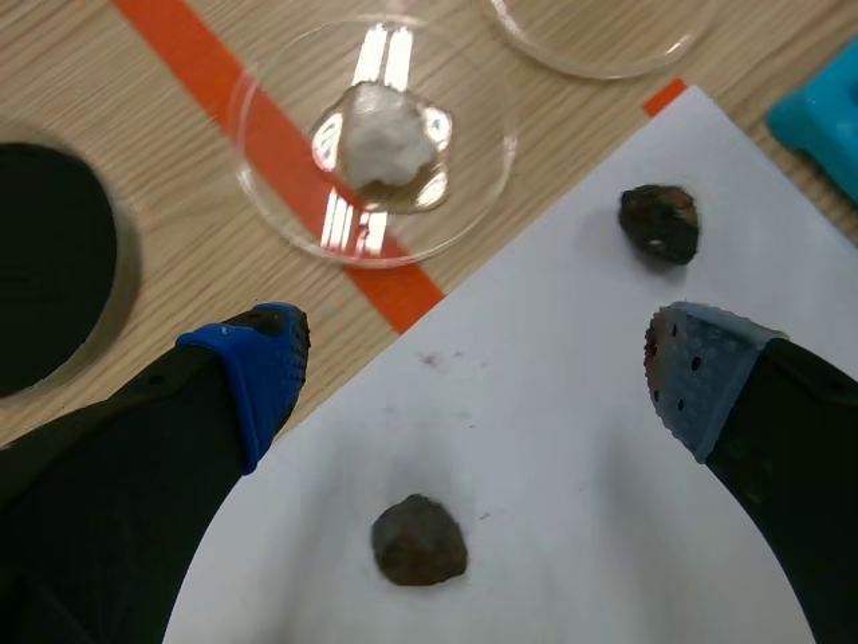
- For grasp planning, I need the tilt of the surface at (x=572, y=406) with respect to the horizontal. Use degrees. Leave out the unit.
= 0
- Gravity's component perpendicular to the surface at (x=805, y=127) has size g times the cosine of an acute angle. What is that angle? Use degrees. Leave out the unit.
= 84
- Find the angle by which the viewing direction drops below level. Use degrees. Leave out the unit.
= 80
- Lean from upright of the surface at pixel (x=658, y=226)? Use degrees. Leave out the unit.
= 29
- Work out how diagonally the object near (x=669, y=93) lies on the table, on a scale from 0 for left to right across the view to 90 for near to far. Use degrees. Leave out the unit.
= 42
